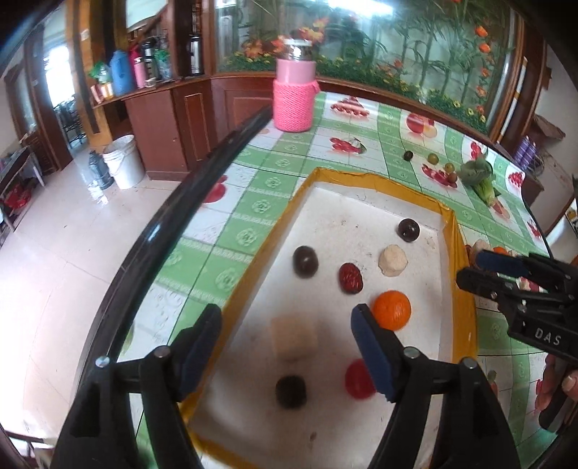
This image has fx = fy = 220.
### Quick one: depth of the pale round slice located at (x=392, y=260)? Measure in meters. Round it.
Somewhere near 0.20 m.

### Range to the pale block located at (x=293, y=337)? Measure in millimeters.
That's 139 mm.

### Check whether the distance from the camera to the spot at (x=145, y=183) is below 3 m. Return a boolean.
true

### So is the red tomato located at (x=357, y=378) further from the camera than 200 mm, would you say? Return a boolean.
false

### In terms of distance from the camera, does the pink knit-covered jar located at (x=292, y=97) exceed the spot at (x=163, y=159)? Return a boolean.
false

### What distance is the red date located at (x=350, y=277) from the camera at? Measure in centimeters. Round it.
About 19 cm.

